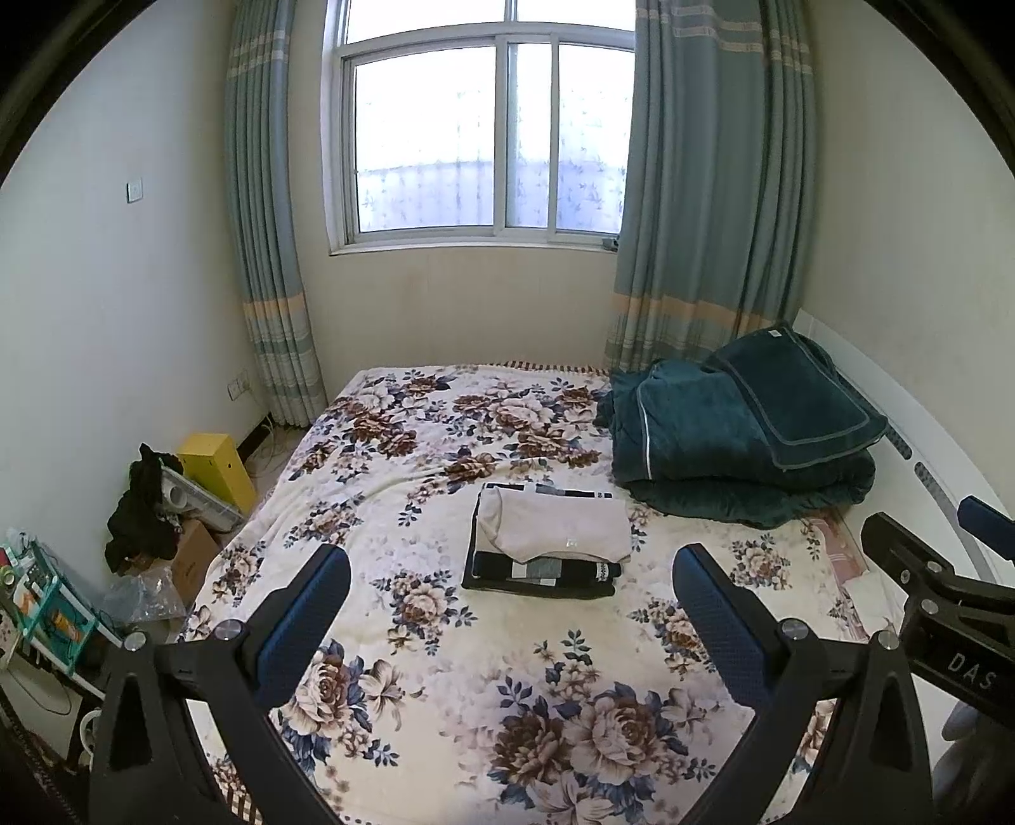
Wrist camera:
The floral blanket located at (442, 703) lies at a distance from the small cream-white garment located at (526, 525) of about 38.6 cm.
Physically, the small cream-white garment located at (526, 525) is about 30.1 cm in length.
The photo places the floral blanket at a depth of 57.1 cm.
